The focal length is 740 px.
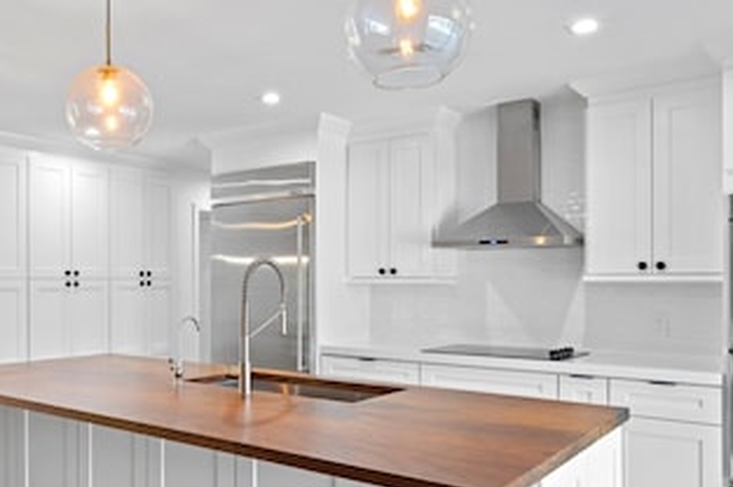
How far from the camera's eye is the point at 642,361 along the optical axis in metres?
4.14

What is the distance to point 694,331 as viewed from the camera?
173 inches

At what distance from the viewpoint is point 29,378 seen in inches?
117

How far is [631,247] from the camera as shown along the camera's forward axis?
426cm

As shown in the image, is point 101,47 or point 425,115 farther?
point 425,115

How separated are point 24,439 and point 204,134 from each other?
2846mm

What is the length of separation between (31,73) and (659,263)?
3.44m

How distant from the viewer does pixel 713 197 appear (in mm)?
4066

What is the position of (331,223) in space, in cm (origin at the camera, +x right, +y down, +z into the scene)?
(-26, -13, 511)

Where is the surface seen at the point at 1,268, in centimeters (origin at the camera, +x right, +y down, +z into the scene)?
(-271, 18, 509)

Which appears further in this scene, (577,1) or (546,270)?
(546,270)

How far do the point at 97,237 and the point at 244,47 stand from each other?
3122 mm

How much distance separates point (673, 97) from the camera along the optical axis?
417cm

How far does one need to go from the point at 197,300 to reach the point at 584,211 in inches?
146

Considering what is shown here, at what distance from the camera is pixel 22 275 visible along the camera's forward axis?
5242mm

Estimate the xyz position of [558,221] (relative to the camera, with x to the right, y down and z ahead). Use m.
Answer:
(1.08, -0.12, 4.53)

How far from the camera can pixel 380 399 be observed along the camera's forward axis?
2601mm

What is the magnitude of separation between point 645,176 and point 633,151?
0.15 metres

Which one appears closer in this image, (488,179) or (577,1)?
(577,1)

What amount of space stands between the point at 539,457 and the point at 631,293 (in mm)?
2970

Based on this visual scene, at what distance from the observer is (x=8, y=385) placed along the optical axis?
110 inches

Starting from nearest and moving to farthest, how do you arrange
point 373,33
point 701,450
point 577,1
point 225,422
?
point 373,33
point 225,422
point 577,1
point 701,450

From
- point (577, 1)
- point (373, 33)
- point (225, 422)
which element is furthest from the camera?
point (577, 1)
